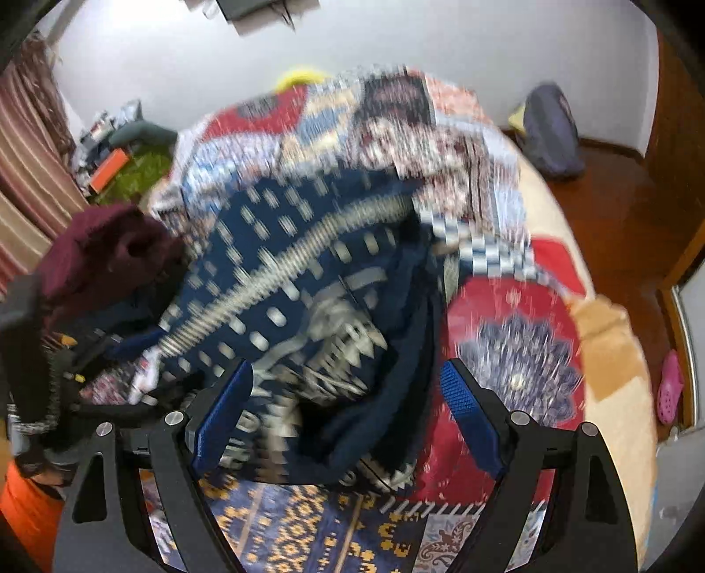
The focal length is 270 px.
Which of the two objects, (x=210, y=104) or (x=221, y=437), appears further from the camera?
(x=210, y=104)

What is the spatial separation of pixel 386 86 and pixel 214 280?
505 mm

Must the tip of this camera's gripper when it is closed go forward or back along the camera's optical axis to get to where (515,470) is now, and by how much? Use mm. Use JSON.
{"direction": "back", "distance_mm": 81}

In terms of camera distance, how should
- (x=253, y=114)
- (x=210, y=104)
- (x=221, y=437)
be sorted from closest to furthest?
1. (x=221, y=437)
2. (x=253, y=114)
3. (x=210, y=104)

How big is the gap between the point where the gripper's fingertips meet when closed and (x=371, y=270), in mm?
71

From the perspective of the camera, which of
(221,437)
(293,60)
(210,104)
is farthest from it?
(210,104)

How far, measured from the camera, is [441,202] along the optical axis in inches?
13.08

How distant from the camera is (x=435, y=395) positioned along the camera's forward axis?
0.176 m

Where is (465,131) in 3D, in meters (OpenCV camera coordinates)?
(0.196, -0.260, 0.354)

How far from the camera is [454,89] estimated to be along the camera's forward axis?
433mm

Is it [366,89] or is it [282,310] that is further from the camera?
[366,89]

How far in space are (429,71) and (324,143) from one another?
0.999 metres

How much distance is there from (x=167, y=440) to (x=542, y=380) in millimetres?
228

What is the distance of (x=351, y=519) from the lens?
0.139 meters

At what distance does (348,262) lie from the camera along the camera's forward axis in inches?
6.94

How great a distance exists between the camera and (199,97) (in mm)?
1068

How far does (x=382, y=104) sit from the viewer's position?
1.283 feet

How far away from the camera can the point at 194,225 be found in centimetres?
51.0

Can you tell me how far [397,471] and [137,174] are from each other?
70.24 inches

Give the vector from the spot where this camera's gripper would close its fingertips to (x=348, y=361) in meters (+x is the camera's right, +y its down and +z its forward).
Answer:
(0.001, 0.003, 0.022)

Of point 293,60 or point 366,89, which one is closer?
point 366,89

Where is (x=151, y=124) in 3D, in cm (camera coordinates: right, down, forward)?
(-113.7, -98.5, 107.3)

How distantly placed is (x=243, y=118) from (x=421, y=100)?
401 mm

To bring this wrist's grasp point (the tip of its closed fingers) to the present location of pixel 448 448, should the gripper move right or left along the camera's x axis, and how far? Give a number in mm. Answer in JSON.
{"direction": "right", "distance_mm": 74}

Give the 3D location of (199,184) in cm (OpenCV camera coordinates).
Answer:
(-29.4, -21.8, 46.9)

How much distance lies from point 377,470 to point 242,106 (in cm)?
73.9

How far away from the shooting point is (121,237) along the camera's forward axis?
25.9 cm
